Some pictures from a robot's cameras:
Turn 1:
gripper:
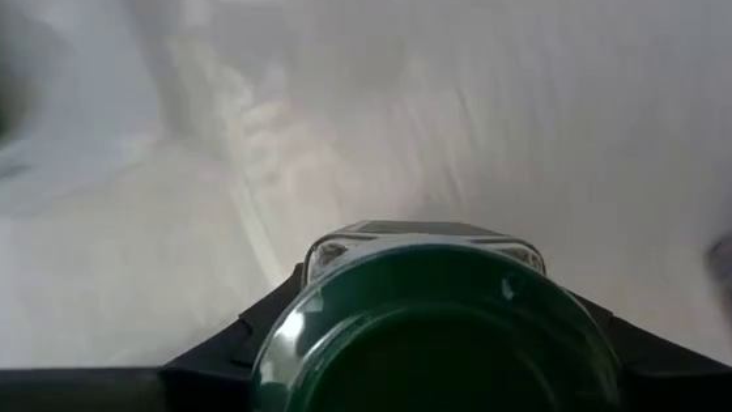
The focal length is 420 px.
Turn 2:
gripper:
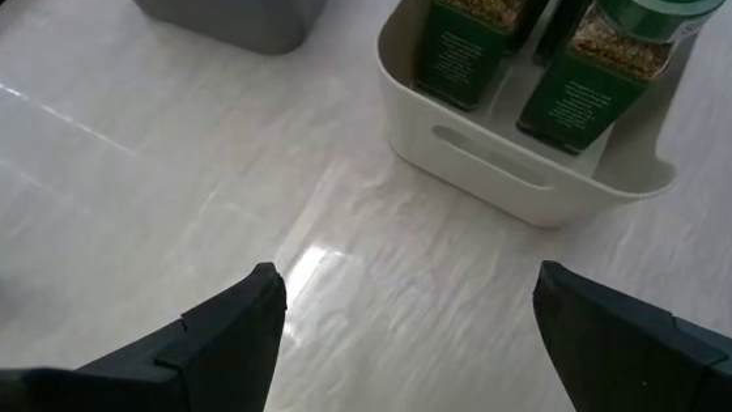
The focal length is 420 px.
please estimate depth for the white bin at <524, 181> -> 19.6cm
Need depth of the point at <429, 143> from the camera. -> 21.0cm
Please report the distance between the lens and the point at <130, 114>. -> 26.5cm
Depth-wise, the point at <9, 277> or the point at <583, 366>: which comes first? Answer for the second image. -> The point at <583, 366>
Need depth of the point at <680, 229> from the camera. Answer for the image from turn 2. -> 24.2cm
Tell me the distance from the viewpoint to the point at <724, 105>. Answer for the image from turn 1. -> 19.1cm
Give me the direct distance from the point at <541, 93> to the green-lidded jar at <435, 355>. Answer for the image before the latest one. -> 17.7cm
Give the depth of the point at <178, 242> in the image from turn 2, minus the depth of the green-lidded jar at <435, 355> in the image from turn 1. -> 18.2cm
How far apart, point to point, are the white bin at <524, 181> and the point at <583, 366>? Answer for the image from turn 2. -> 12.4cm
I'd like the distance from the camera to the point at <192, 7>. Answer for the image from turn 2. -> 23.7cm
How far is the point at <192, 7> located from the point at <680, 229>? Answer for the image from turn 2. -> 30.6cm
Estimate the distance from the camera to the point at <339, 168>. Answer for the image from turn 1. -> 21.2cm
